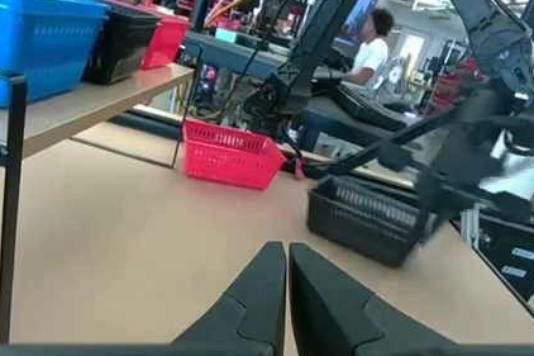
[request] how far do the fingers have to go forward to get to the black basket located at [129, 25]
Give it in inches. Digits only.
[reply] 11.2
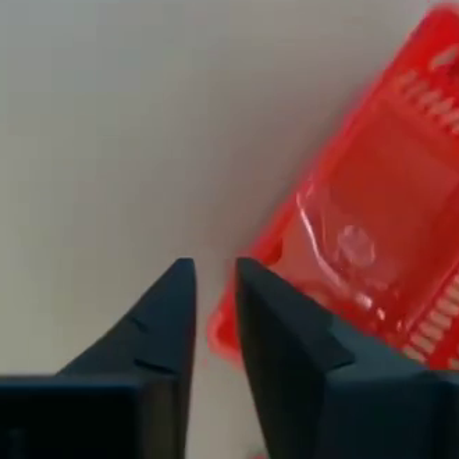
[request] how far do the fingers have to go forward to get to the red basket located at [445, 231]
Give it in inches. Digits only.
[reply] 4.3
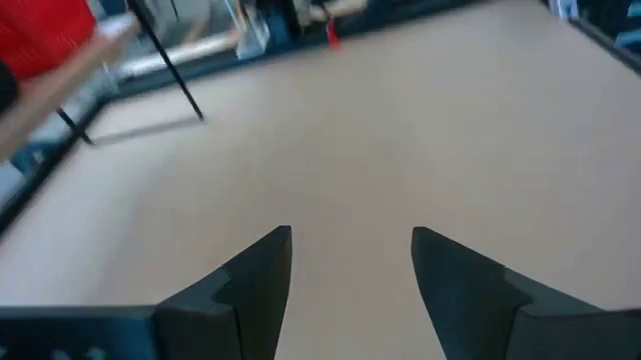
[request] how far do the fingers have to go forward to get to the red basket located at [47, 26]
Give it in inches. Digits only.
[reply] 8.8
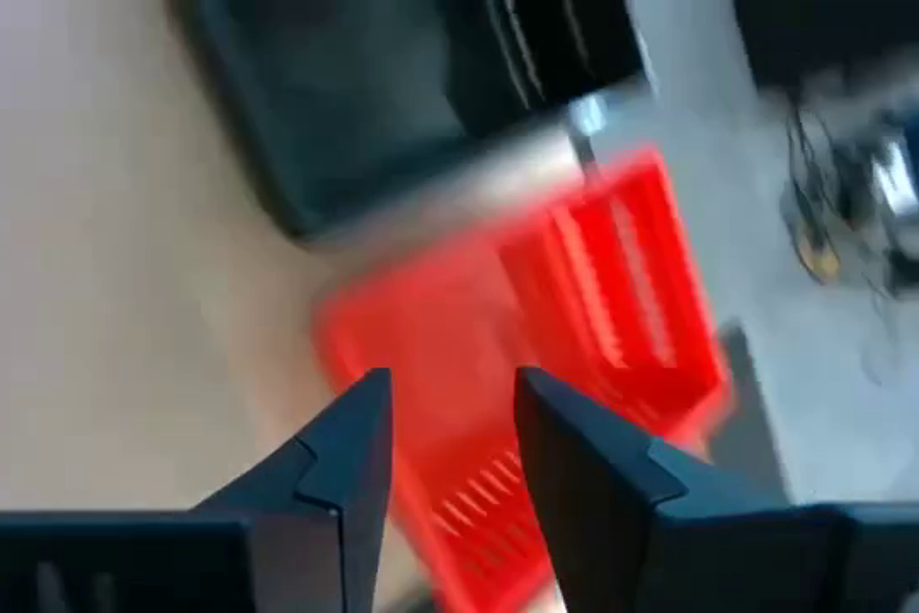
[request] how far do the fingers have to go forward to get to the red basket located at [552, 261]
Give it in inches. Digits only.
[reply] 9.0
